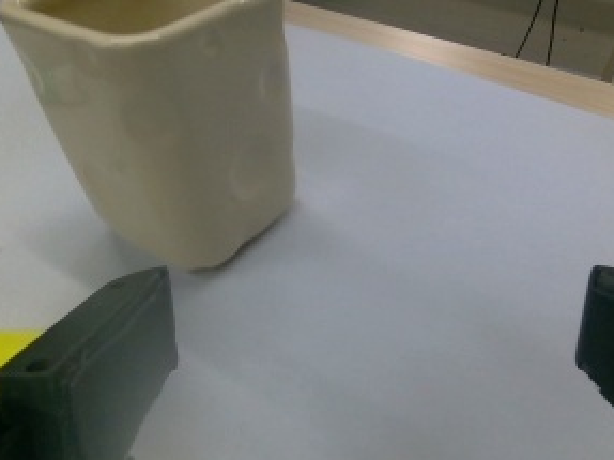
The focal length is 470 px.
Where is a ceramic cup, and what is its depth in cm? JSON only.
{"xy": [157, 73], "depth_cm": 14.0}
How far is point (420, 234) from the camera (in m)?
0.231
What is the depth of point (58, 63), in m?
0.149
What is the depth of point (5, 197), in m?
0.252
